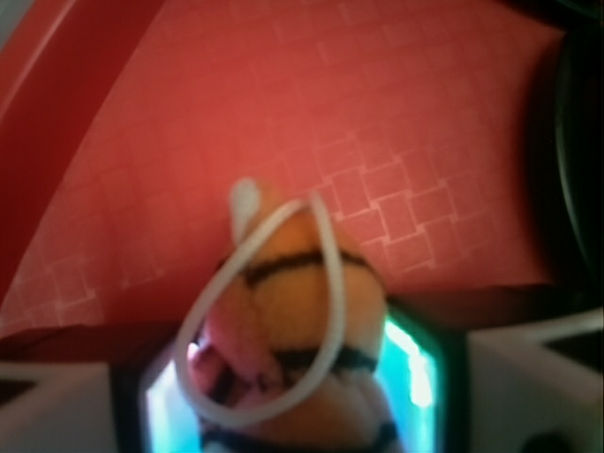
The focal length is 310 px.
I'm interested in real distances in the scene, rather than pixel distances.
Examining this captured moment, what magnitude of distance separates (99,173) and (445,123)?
3.07 inches

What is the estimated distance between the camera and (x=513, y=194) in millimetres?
72

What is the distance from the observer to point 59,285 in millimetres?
63

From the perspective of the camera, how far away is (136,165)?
0.214ft

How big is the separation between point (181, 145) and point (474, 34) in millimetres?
75

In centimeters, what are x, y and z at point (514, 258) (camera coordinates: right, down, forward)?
(4.9, 0.7, 7.2)

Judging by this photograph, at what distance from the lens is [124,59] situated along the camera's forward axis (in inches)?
2.57

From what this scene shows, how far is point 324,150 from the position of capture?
69mm

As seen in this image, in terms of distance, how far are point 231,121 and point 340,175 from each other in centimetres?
2.7

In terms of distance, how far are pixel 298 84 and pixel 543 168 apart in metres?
0.056

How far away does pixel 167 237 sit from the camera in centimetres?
6.5

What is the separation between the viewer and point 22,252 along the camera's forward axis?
0.202 ft

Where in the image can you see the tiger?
(302,310)

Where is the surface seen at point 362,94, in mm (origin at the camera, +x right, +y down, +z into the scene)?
(14, -30, 70)

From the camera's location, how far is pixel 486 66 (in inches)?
2.89
